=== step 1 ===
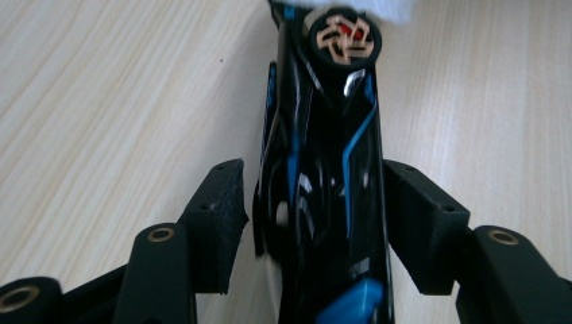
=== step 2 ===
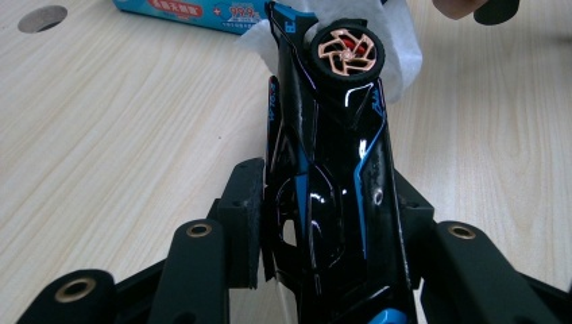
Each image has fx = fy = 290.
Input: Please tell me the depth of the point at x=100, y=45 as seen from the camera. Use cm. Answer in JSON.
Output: {"value_cm": 27.8}
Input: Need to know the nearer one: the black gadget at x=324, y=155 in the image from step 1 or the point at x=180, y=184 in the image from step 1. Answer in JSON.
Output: {"value": "black gadget at x=324, y=155 in the image from step 1"}
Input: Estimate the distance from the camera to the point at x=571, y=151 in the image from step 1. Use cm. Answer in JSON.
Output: {"value_cm": 13.6}
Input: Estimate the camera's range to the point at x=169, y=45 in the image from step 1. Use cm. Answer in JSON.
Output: {"value_cm": 17.0}
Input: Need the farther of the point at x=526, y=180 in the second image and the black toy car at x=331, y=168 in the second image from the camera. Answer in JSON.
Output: {"value": "point at x=526, y=180 in the second image"}
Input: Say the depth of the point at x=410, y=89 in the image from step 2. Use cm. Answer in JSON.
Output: {"value_cm": 22.4}
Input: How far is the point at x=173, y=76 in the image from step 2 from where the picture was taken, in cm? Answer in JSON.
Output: {"value_cm": 24.9}
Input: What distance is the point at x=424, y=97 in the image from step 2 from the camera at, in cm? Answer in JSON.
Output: {"value_cm": 21.9}
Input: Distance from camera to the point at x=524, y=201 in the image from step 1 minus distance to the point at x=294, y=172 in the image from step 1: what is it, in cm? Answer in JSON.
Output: {"value_cm": 5.5}
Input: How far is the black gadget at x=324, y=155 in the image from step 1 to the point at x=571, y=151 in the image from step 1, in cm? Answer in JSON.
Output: {"value_cm": 13.9}
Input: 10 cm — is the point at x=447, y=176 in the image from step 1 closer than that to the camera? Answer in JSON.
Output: {"value": false}
